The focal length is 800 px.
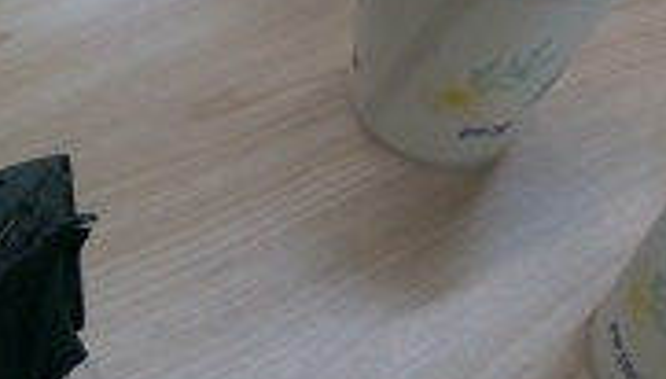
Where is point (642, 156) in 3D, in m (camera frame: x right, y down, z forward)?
(0.090, -0.010, 0.237)

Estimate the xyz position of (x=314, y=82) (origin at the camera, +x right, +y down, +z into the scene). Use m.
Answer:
(-0.006, -0.032, 0.237)

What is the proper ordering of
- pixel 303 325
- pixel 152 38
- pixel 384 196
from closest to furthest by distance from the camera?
1. pixel 303 325
2. pixel 384 196
3. pixel 152 38

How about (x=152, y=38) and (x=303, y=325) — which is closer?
(x=303, y=325)

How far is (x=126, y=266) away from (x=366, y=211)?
6.4cm

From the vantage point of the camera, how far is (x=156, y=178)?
0.698 ft

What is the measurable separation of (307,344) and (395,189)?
0.052 m

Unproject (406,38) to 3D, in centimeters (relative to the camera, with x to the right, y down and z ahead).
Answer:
(1.7, -3.5, 18.5)

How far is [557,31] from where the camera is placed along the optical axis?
0.566 feet

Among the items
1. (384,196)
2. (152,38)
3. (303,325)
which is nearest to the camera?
(303,325)

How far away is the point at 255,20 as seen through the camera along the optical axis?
0.249m

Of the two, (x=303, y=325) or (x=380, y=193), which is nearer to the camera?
(x=303, y=325)

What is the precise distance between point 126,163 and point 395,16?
0.275 feet

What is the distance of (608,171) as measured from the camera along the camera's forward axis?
0.764 ft

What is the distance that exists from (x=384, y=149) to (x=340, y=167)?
0.048ft

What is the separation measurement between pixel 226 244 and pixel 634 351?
0.100 m

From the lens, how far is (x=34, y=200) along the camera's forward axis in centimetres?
8.7

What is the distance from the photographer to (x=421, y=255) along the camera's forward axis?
210 mm

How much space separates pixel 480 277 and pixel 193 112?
0.301 feet

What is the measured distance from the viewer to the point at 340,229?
211mm

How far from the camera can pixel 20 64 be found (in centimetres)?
22.8

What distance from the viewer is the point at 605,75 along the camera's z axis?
0.253m
